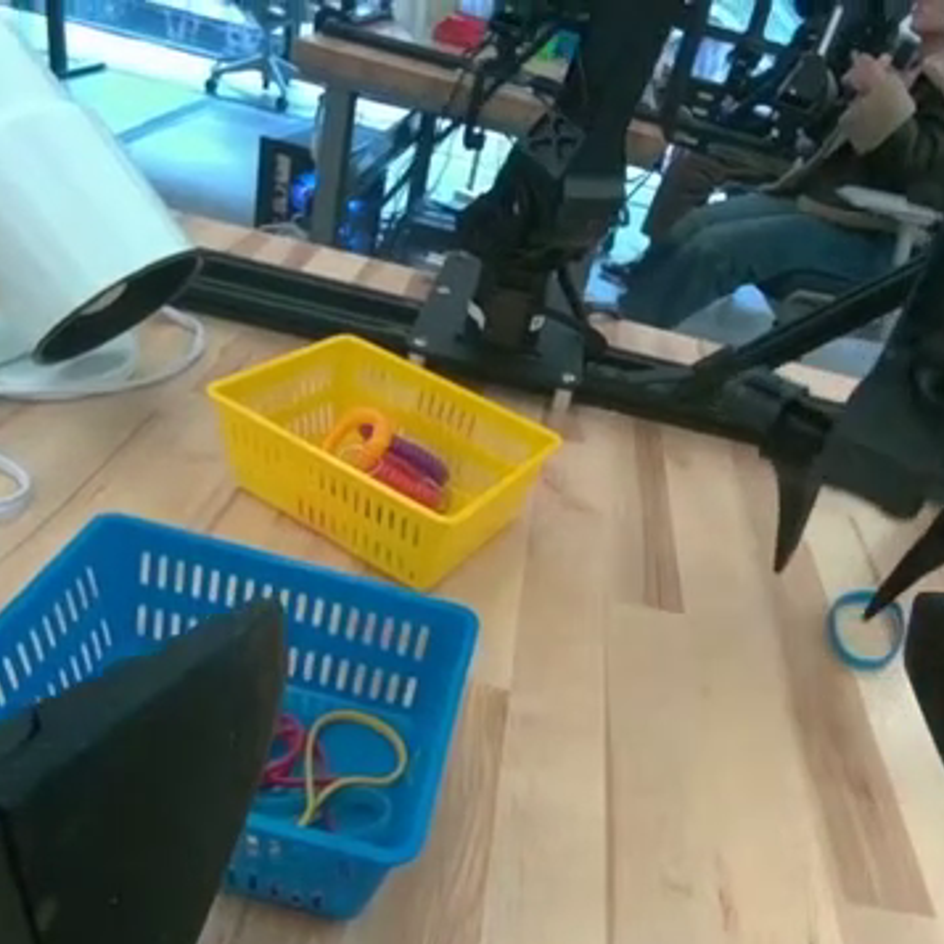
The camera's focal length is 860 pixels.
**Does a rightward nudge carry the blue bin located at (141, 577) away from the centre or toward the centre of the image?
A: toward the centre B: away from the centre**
A: toward the centre

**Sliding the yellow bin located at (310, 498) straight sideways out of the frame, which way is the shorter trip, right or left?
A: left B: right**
A: left

